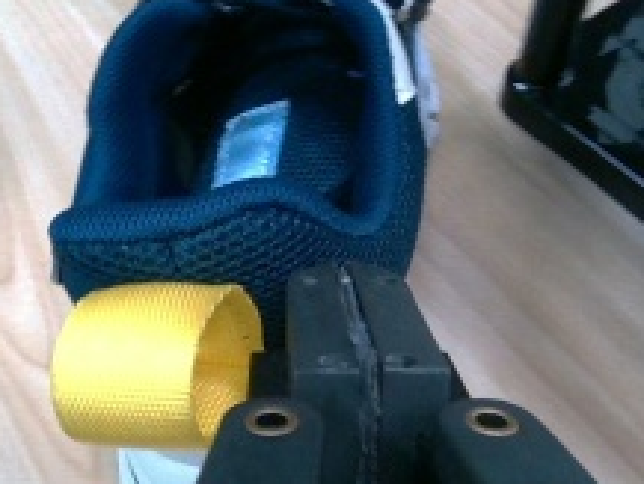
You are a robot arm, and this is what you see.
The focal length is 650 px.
If I'm looking through this camera, how far away is the surface at (574, 221)?
=> 21.4 cm
The surface at (636, 19) and the surface at (538, 414): which is further from the camera?
=> the surface at (636, 19)
What distance separates the surface at (538, 437) from the camera?
=> 6.7 cm
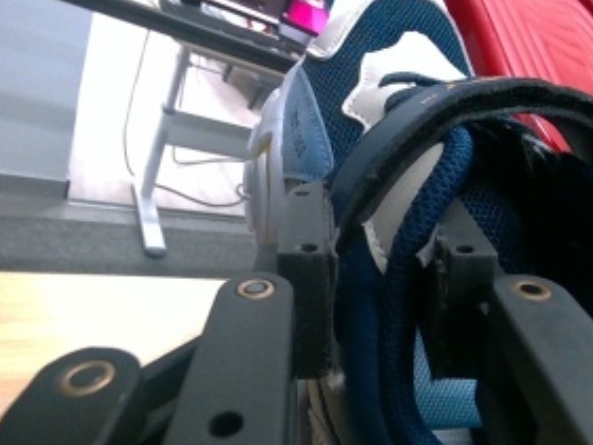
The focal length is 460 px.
If I'm looking through this camera, how far away is the surface at (522, 28)?
=> 35.2 cm
The surface at (389, 351) and the surface at (62, 43): which is further from the camera?
=> the surface at (62, 43)
What distance separates the surface at (547, 43) from the camera?
=> 36.0 cm
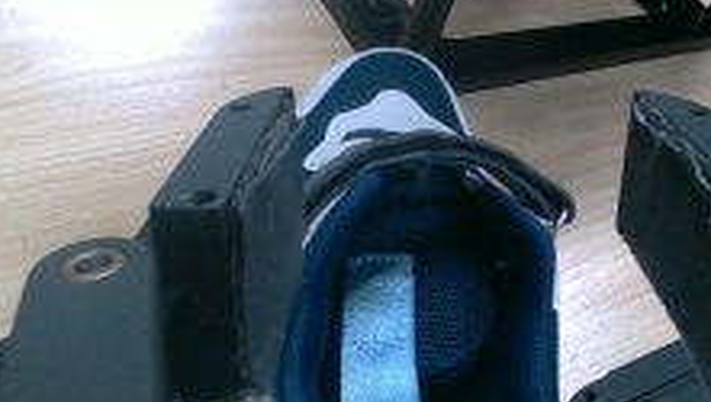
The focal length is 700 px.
If I'm looking through this camera, how far away is the surface at (249, 20)?
=> 34.2 cm
The surface at (136, 120) and the surface at (75, 316): which is further from the camera?
=> the surface at (136, 120)
What distance separates the surface at (674, 136) from the camera?
=> 9.2 cm
